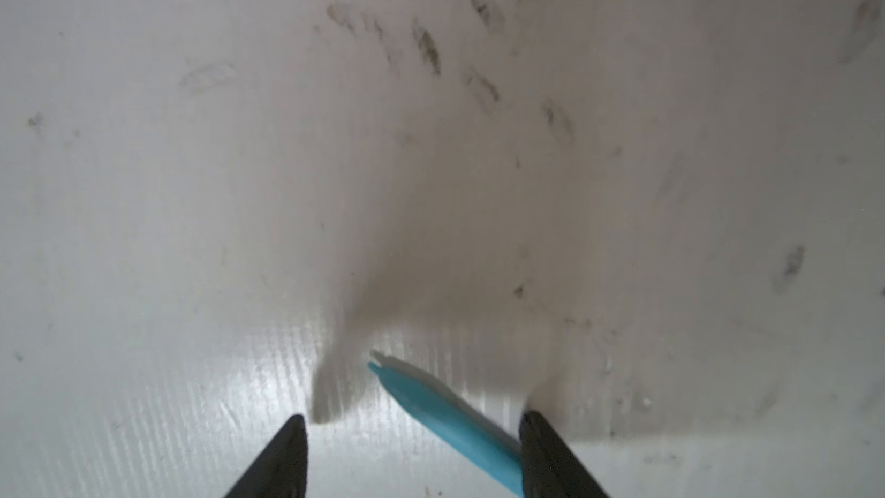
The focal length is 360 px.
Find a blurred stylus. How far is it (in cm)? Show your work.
Location: (443, 429)
Edges: (373, 362), (521, 476)
Size in the image = sqrt((521 - 373)^2 + (476 - 362)^2) = 187 px
True size: about 4.8 cm
Distance from the camera = focal length * true size / size in the image = 360 * 4.8 / 187 = 9.2 cm
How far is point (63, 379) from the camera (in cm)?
10.0
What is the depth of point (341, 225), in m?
0.08
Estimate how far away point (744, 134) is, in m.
0.07
